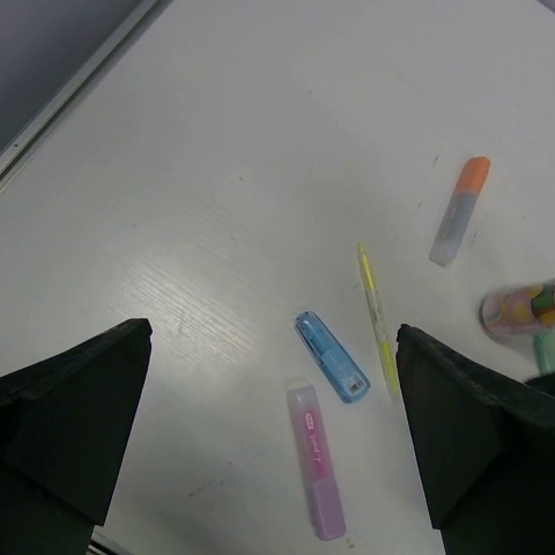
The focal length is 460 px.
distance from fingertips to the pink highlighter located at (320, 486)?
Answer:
9.8 inches from the fingertips.
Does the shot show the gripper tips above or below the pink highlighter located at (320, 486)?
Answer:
In the shot, the gripper tips are above the pink highlighter located at (320, 486).
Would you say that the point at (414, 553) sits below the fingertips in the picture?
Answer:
Yes.
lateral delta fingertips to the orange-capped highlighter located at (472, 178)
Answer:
About 7.1 inches to the right, I think.
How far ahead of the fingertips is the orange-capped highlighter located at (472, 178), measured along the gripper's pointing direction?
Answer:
10.8 inches or so.
